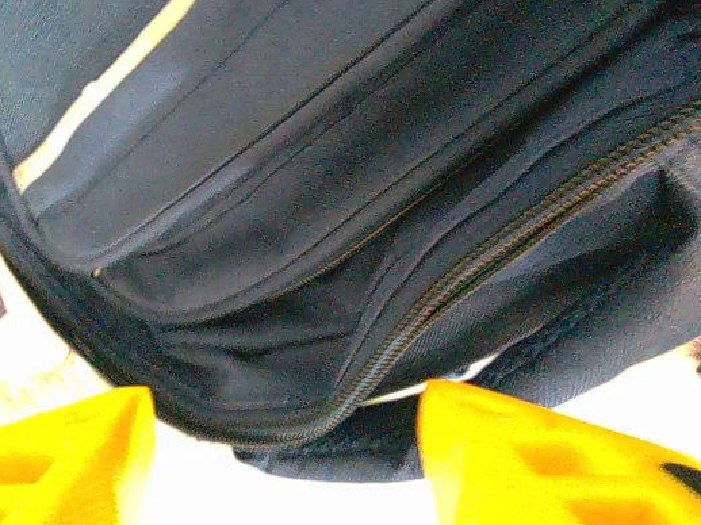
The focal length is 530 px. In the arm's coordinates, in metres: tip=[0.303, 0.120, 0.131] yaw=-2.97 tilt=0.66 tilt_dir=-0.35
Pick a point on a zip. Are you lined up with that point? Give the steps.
Zip: at (609, 169)
Where the gripper would land, going straight down: (369, 348)
Gap right in the picture ≈ 0.045 m
Gap up in the picture ≈ 0.041 m
Picture right, in the arm's axes = (cos(yaw), sin(yaw)) = (cos(-2.97), sin(-2.97)) = (-0.985, -0.171)
Picture up, in the arm's axes = (-sin(yaw), cos(yaw)) = (0.171, -0.985)
Move = gap right * picture right + gap up * picture up = 0.045 * (-0.985, -0.171) + 0.041 * (0.171, -0.985) = (-0.037, -0.048) m
New position = tip + move = (0.303, 0.120) + (-0.037, -0.048) = (0.266, 0.072) m
Distance to move = sqrt((-0.037)^2 + (-0.048)^2) = 0.061 m
Lined up (within 0.02 m)? 0.061 >= 0.02, so no
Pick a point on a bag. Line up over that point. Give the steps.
Bag: at (311, 149)
Where the gripper would land, going straight down: (369, 348)
Gap right in the picture ≈ -0.022 m
Gap up in the picture ≈ 0.045 m
Picture right, in the arm's axes = (cos(yaw), sin(yaw)) = (cos(-2.97), sin(-2.97)) = (-0.985, -0.171)
Picture up, in the arm's axes = (-sin(yaw), cos(yaw)) = (0.171, -0.985)
Move = gap right * picture right + gap up * picture up = -0.022 * (-0.985, -0.171) + 0.045 * (0.171, -0.985) = (0.029, -0.041) m
New position = tip + move = (0.303, 0.120) + (0.029, -0.041) = (0.332, 0.079) m
Distance to move = sqrt(0.029^2 + (-0.041)^2) = 0.050 m
Already lined up (within 0.02 m)? 0.050 >= 0.02, so no
